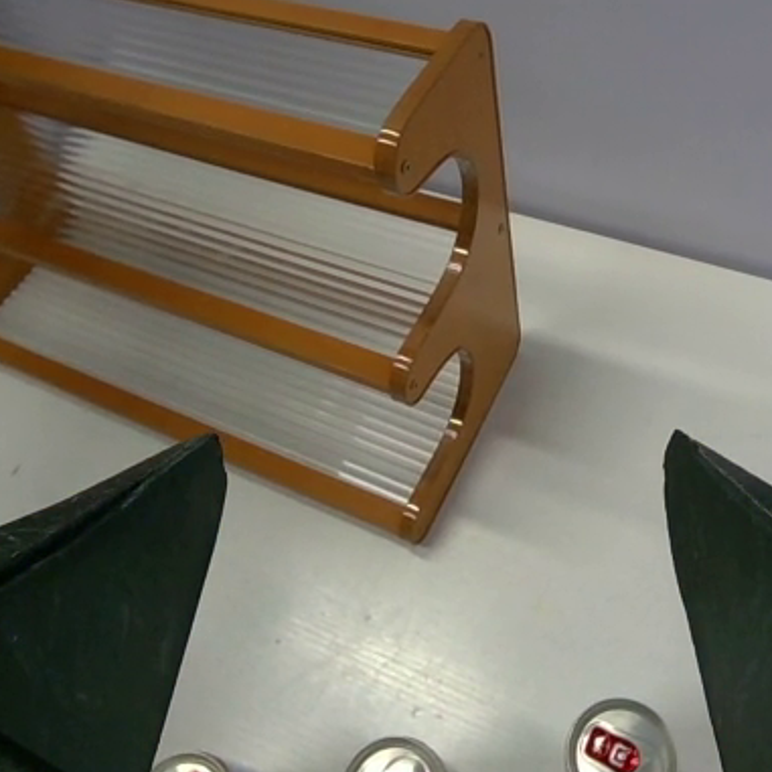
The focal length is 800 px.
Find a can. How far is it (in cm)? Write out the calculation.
Location: (621, 754)
Edge pixels: (566, 759), (675, 759)
Apparent size = 675 − 566 = 109 px
Actual size ≈ 5.0 cm
Distance from the camera = focal length × actual size / apparent size = 800 × 5.0 / 109 = 36.7 cm
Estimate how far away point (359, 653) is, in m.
0.54
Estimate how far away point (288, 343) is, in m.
0.49
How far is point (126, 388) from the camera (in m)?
0.67
